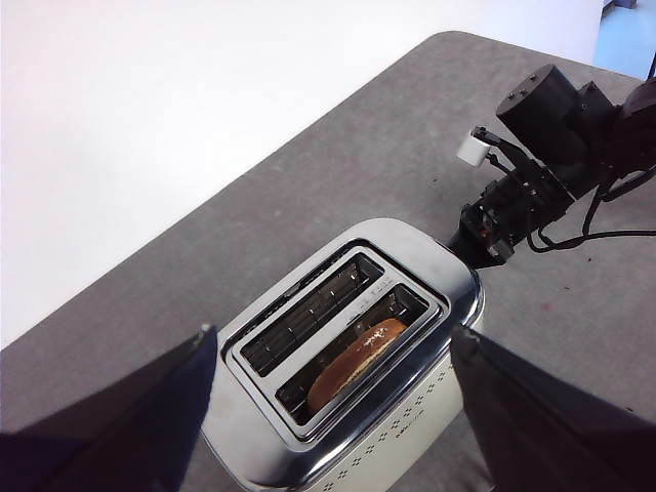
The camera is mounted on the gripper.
The z-distance from the camera to point 220,247 is 28.9 inches.
The z-distance from the camera to point 128,331 is 26.4 inches.
The z-distance from the camera to point 197,205 is 31.8 inches.
The z-distance from the camera to point 493,67 is 34.9 inches.
The z-distance from the camera to point 358,125 is 33.9 inches.
The z-distance from the camera to point 439,436 is 19.1 inches.
From where the picture was taken, point 169,105 is about 27.0 inches away.
Taking depth into account, point 169,105 and point 197,205 are 7.2 inches apart.
